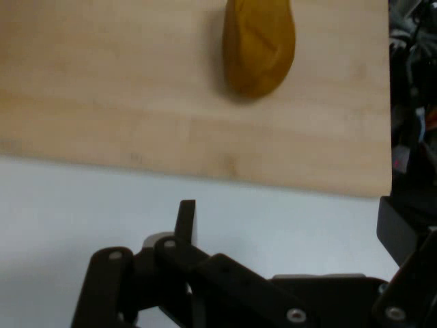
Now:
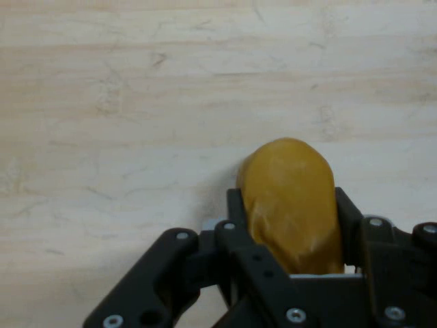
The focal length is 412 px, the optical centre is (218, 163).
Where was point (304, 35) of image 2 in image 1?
out of view
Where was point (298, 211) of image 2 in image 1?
[265, 14]
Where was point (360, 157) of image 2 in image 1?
[309, 19]
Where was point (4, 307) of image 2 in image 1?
[81, 58]
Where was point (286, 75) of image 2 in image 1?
out of view
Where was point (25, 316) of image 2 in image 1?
[93, 66]
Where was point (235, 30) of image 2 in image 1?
out of view
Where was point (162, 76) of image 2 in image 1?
out of view
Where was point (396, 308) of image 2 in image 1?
on the gripper
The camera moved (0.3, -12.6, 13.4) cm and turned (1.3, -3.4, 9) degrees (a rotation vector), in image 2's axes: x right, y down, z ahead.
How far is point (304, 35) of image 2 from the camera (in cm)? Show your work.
Same point in image 1: out of view, so can't triangulate
Depth ≈ 24.7 cm
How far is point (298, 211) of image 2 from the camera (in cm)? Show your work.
Same point in image 1: (265, 14)
Lens distortion: small
With the camera's turn undone = (265, 14) rotated by (-1.3, 3.4, -9) degrees = (266, 16)
Parallax in y = 16 - 211 = -195 px
Pixels from centre = 16 - 163 = -147 px
Depth = (focal length · move down - pixels from centre · move ahead) / parallax = (412 · (-12.6) - (-147) · 13.4) / (-195) = (-5191.2 - (-1969.8)) / (-195) = -3221.4 / (-195) = 16.5 cm
